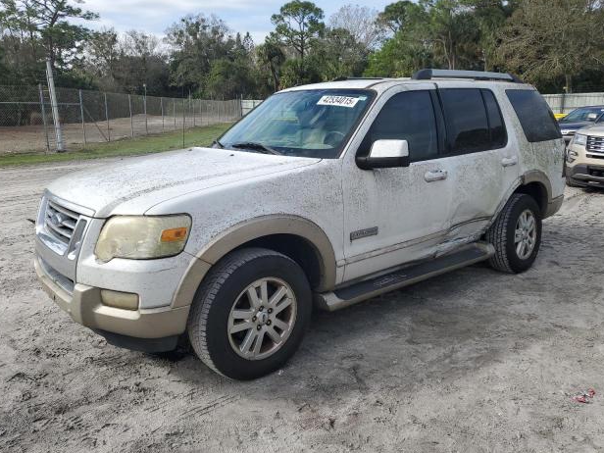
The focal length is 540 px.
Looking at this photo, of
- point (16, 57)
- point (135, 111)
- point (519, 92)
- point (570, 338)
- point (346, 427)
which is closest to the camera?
point (346, 427)

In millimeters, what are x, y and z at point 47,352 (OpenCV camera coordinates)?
(-1758, 870, 3738)

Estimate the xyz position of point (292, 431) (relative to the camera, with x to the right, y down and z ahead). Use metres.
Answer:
(-0.05, 1.09, 2.87)

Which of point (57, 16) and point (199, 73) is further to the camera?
point (199, 73)

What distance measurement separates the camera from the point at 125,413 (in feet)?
9.98

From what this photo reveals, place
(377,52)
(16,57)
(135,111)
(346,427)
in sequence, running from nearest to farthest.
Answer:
(346,427) < (135,111) < (16,57) < (377,52)

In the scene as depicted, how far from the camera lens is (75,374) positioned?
346 cm

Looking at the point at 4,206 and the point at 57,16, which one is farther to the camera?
the point at 57,16

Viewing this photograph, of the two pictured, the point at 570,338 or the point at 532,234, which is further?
the point at 532,234

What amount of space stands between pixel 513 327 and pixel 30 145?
21276 millimetres

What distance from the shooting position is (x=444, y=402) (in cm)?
312

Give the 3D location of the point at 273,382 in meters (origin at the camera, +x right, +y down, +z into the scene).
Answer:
(-0.18, 0.97, 3.36)

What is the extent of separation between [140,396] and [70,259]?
2.98ft

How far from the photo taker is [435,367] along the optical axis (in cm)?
352

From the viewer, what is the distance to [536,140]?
5.35 metres

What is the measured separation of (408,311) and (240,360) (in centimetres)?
176

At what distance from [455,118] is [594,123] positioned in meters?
7.60

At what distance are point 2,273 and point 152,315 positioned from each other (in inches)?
127

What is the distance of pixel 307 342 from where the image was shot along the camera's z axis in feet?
12.7

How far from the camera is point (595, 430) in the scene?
284 cm

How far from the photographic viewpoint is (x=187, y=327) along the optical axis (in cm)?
314

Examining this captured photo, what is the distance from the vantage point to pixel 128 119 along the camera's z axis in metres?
31.3

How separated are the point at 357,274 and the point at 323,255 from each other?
414mm
